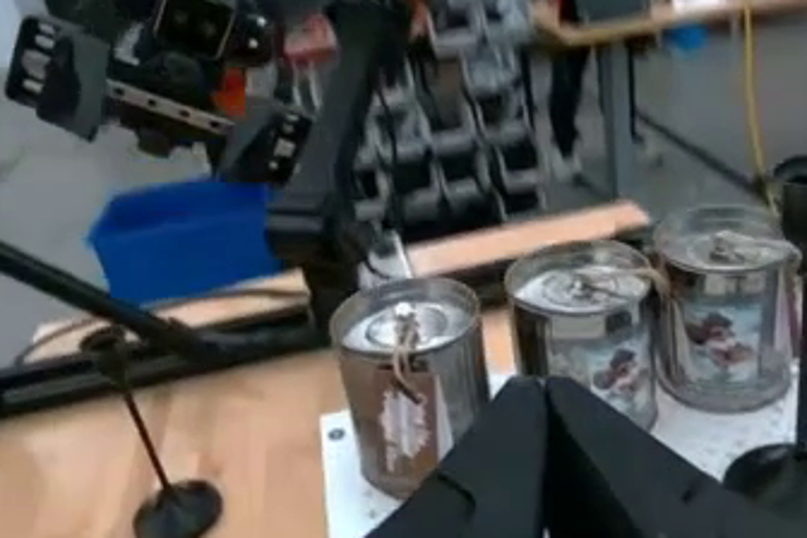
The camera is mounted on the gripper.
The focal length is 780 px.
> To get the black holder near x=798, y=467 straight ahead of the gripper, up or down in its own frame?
Move down.
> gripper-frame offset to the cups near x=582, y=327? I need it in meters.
It's 0.047 meters to the right, 0.101 meters down and 0.249 meters forward in the gripper's frame.
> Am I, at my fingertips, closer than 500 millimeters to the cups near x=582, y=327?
Yes
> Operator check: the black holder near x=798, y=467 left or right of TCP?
Confirmed: right.
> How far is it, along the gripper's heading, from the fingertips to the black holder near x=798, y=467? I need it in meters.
Looks like 0.203 meters.
